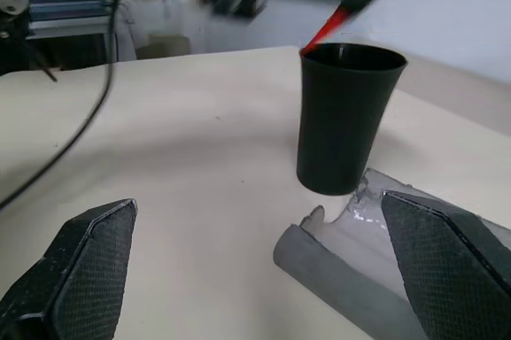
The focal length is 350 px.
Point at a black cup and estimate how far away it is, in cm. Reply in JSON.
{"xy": [336, 132], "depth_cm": 27.4}
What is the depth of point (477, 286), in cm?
6.3
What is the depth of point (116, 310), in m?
0.082
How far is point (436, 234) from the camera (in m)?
0.076
